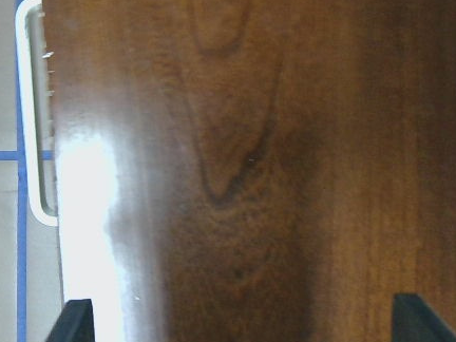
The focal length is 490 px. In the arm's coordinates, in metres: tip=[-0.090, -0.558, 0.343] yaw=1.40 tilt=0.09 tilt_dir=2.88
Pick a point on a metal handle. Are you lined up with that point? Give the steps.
Metal handle: at (31, 7)
Going straight down, the gripper lands at: (221, 218)
Gap right in the image ≈ -0.141 m
Gap up in the image ≈ 0.150 m
Image right, in the arm's axes = (cos(yaw), sin(yaw)) = (cos(1.40), sin(1.40)) = (0.170, 0.985)
Image up, in the arm's axes = (-sin(yaw), cos(yaw)) = (-0.985, 0.170)
Move = gap right × image right + gap up × image up = -0.141 × (0.170, 0.985) + 0.150 × (-0.985, 0.170) = (-0.172, -0.113) m
New position = tip + move = (-0.090, -0.558) + (-0.172, -0.113) = (-0.262, -0.671) m
Distance to move = √((-0.172)² + (-0.113)²) = 0.206 m
Lined up (within 0.02 m)? 0.206 ≥ 0.02, so no
